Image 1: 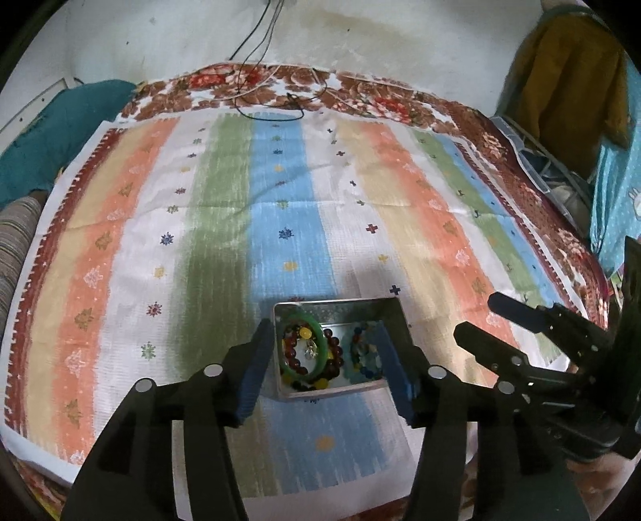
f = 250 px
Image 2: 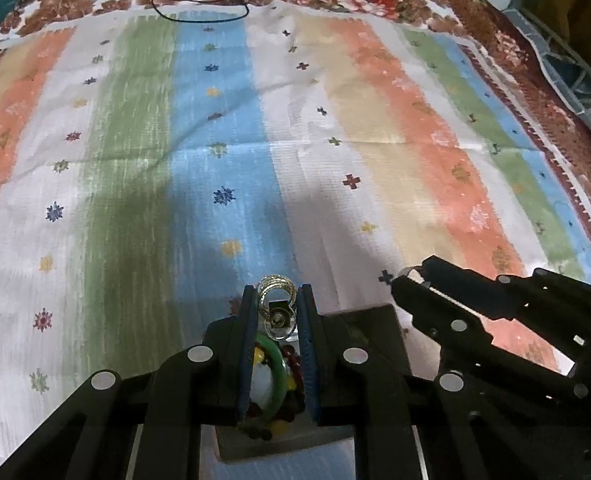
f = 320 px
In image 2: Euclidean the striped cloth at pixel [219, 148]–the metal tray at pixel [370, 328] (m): 0.250
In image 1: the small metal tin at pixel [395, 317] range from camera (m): 0.272
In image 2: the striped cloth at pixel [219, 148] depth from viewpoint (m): 0.339
